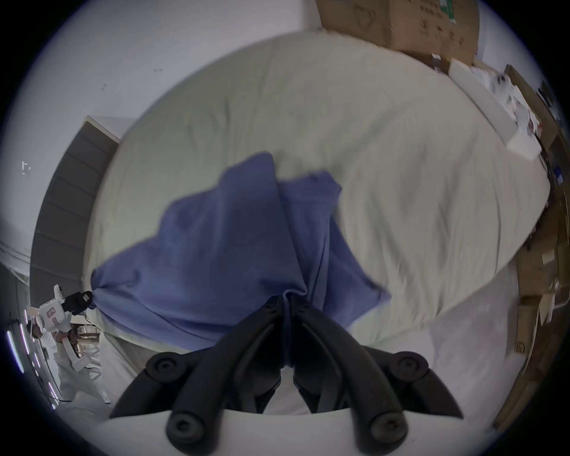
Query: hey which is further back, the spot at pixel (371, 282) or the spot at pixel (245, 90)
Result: The spot at pixel (245, 90)
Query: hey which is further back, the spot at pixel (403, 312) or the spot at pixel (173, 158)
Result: The spot at pixel (173, 158)
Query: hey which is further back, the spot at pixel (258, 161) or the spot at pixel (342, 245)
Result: The spot at pixel (258, 161)
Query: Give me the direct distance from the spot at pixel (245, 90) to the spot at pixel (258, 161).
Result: Roughly 23.1 cm
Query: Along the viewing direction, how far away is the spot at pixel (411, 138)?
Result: Roughly 15.5 cm
